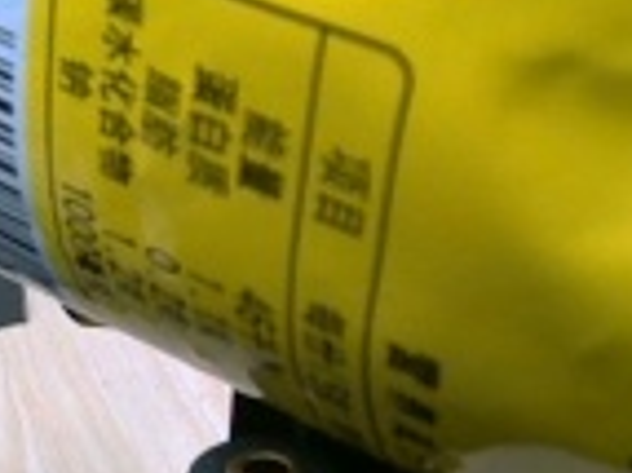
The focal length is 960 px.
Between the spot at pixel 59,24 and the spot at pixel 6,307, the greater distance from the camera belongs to the spot at pixel 6,307.
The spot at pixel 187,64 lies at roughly 0.061 m from the camera.
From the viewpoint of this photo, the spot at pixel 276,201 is 0.067 m away.
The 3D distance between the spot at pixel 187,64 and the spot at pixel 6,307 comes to 0.368 m.
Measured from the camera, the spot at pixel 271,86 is 0.059 m away.
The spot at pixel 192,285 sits 0.068 m from the camera.
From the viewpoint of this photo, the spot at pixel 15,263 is 0.077 m away.
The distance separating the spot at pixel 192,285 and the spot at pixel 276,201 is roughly 0.008 m.
